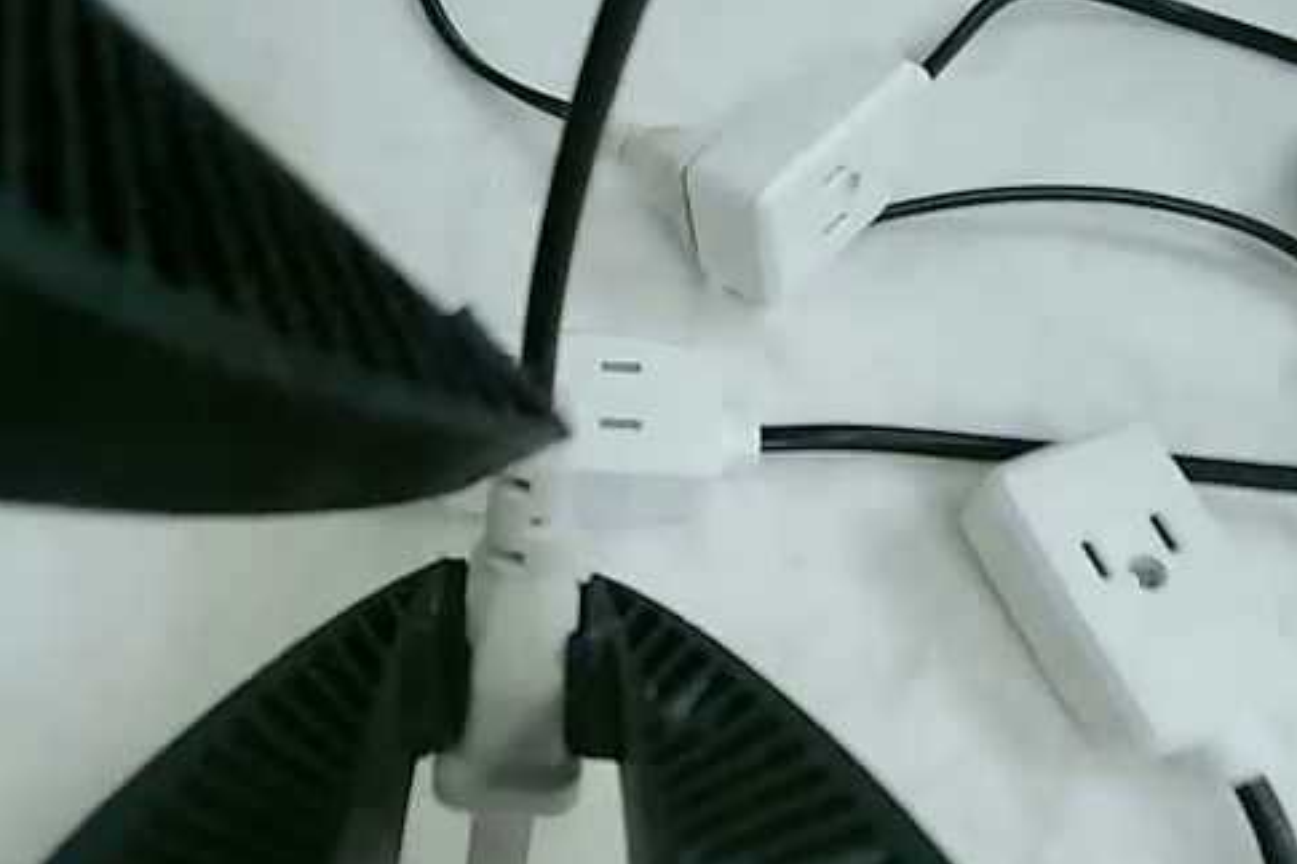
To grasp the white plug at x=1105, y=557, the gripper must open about 0.033 meters.
